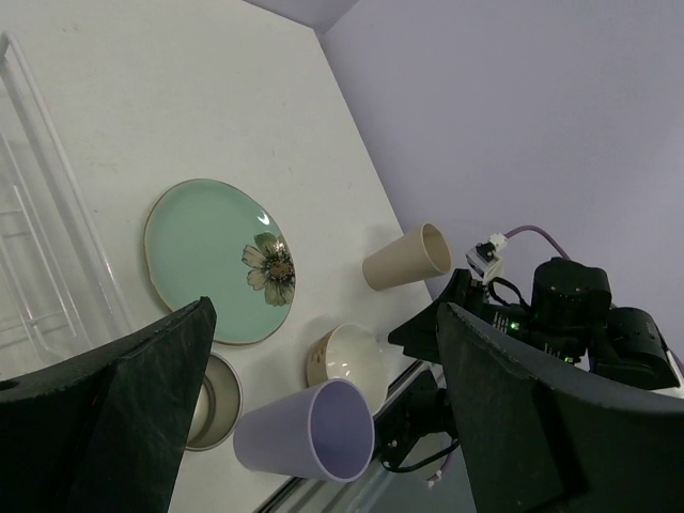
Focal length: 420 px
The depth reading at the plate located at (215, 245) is 491 millimeters.
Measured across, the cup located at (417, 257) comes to 71 millimeters.
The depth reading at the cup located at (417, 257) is 637 millimeters.
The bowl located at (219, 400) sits 374 millimeters from the camera.
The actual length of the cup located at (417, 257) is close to 145 millimeters.
